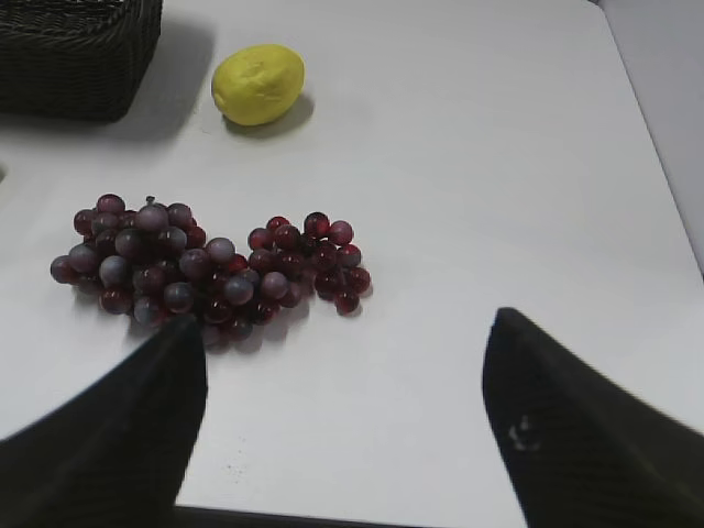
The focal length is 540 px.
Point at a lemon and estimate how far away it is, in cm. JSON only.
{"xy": [257, 83], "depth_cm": 43.7}
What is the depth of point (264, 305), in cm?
34.3
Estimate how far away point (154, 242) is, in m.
0.331
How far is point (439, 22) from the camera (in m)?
0.607
